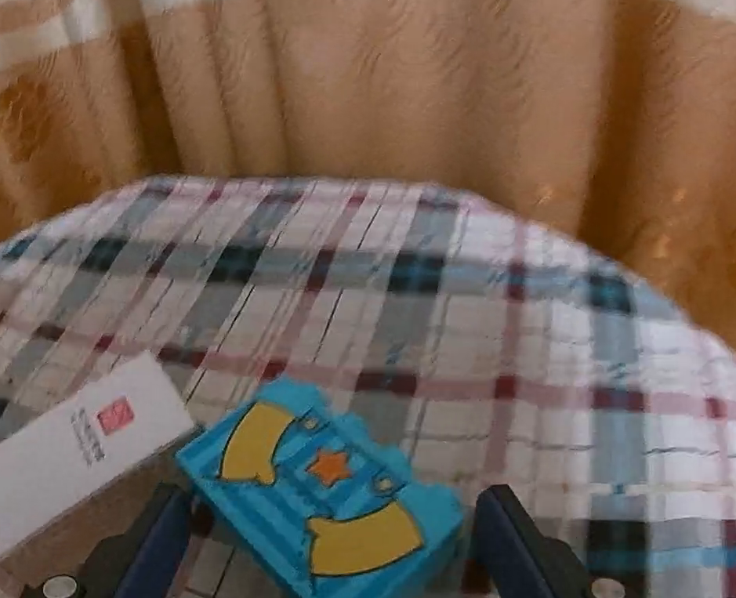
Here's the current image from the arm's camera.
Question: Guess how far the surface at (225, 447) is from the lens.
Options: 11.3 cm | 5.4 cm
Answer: 11.3 cm

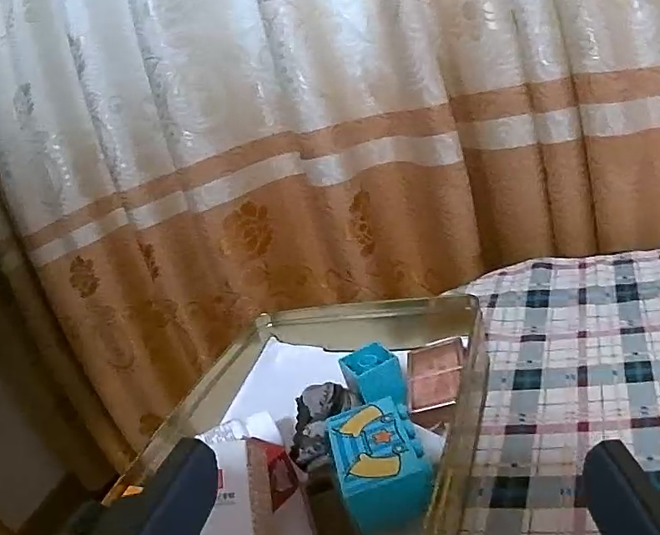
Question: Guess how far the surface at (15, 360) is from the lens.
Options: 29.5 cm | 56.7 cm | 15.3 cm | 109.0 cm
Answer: 109.0 cm

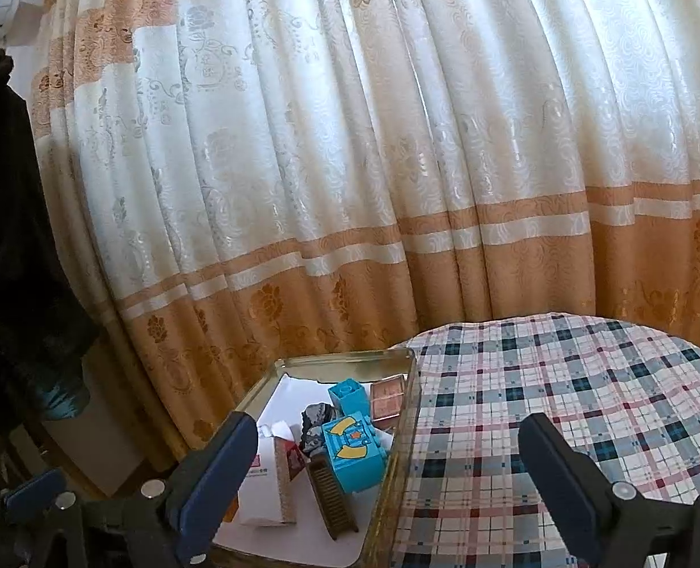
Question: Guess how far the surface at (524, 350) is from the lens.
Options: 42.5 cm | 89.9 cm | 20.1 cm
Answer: 42.5 cm

